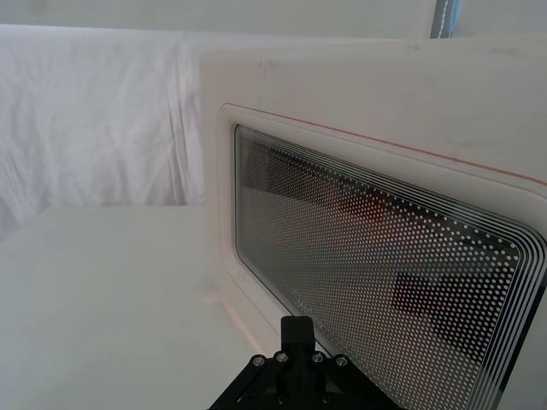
distance from camera to the point at x=27, y=183	64.8 centimeters
distance from camera to the point at x=35, y=270	42.7 centimeters
the point at x=87, y=268 z-depth	43.5 centimeters
camera-to-point at x=155, y=282 distance	41.3 centimeters
distant one of the point at x=91, y=292, the point at x=249, y=316	the point at x=91, y=292
